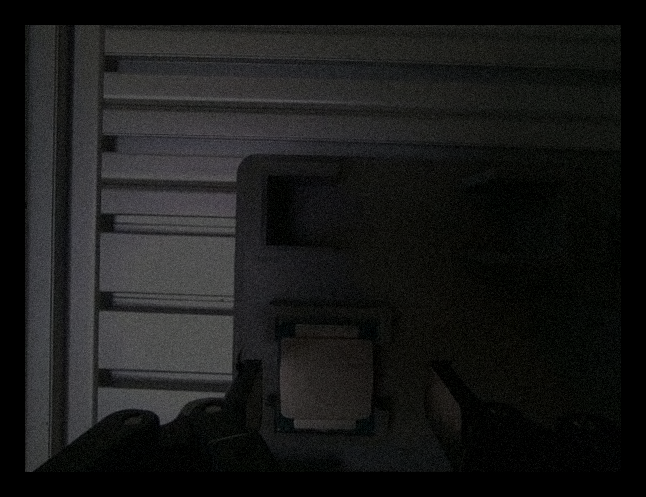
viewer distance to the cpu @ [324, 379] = 20 cm
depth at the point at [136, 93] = 21 cm
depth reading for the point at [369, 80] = 21 cm
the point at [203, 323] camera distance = 22 cm
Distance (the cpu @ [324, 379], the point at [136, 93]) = 17 cm
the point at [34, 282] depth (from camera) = 21 cm
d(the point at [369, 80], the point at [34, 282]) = 20 cm
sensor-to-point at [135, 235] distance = 21 cm
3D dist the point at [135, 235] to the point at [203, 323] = 6 cm
